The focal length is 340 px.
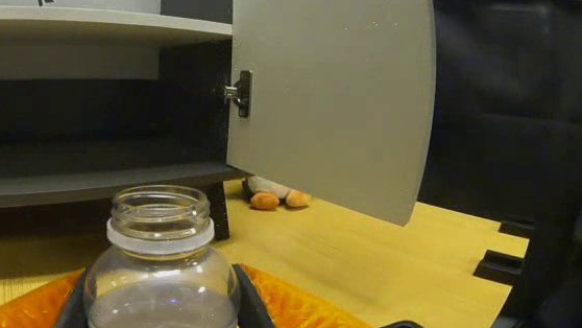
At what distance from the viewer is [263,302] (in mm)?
120

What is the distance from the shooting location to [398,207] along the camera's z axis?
275 millimetres

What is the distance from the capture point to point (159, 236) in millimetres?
104

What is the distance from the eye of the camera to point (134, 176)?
1.101 ft

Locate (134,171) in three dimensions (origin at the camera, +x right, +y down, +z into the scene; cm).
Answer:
(-17.8, 1.3, 35.1)

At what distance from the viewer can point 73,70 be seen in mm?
434

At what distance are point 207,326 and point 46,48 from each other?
52.4cm

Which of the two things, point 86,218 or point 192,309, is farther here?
point 86,218

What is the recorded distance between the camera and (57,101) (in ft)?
1.415

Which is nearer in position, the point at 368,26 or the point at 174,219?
the point at 174,219

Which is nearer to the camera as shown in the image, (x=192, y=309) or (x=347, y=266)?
(x=192, y=309)

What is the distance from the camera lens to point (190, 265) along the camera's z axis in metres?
0.110

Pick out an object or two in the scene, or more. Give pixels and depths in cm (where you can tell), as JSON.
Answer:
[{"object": "wooden table", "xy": [376, 258], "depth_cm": 46.7}, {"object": "cabinet", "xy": [35, 27]}]

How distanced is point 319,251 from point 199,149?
0.244 metres

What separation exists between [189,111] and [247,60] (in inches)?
6.31

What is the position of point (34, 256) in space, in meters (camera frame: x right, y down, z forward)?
(-0.302, 0.147, 0.313)

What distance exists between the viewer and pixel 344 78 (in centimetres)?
29.1
